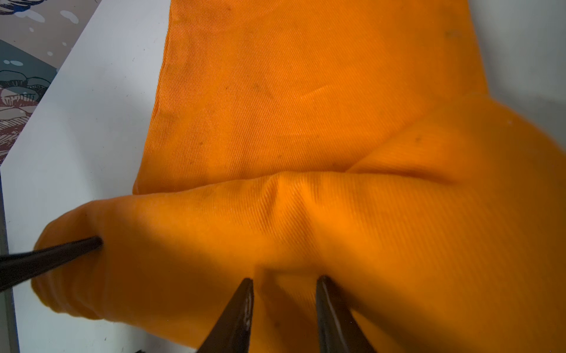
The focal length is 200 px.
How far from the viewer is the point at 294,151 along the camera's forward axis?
0.12 metres

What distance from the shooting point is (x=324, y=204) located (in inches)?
3.35

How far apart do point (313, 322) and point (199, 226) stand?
0.07 meters

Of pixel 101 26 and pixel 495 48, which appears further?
pixel 101 26

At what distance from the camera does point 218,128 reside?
14.8cm

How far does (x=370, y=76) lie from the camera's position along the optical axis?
11.5 centimetres

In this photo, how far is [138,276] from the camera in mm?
124

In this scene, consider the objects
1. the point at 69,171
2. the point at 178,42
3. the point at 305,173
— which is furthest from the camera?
the point at 69,171

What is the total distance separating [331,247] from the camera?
0.09 metres

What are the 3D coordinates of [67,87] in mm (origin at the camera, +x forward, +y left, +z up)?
(369, 402, 151)

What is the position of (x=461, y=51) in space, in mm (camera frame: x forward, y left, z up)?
(104, -94, 61)

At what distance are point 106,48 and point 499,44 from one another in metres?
0.50

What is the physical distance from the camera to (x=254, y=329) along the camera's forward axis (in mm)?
101

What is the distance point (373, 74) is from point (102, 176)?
1.029 feet

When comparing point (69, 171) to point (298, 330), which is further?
point (69, 171)

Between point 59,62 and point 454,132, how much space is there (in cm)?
72.9

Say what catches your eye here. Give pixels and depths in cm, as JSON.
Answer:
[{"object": "orange cloth", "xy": [214, 232], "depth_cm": 10.8}]

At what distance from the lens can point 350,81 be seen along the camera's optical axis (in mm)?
119
